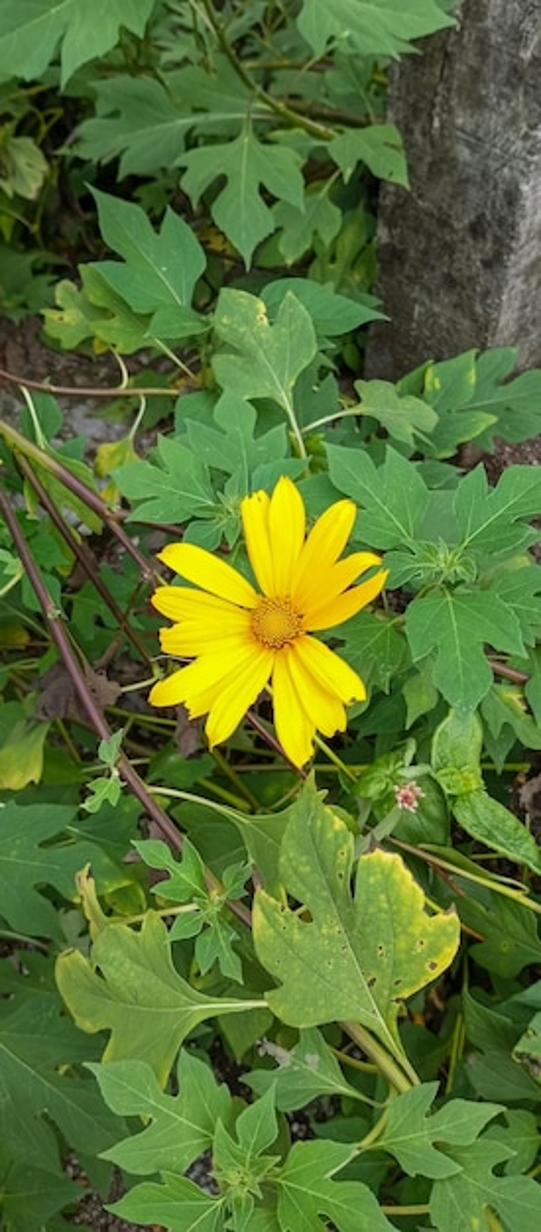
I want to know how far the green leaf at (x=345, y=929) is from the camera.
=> 64.3 centimetres
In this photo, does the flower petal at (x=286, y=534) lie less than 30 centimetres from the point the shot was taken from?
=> No
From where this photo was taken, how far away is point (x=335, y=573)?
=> 66.2 centimetres
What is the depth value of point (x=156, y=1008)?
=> 65.3 centimetres
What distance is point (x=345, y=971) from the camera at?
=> 64.1 centimetres
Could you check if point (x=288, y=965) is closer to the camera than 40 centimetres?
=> No
